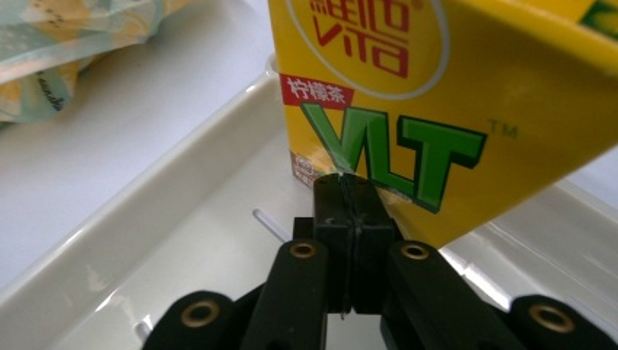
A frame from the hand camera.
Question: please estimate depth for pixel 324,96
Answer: Approximately 7.9 cm

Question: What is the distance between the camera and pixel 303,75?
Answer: Approximately 7.8 cm

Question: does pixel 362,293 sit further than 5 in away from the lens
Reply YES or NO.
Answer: NO

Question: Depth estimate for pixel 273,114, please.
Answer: Approximately 14.2 cm

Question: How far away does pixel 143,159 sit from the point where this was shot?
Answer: Approximately 15.5 cm

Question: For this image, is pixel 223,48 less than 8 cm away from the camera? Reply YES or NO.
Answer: NO

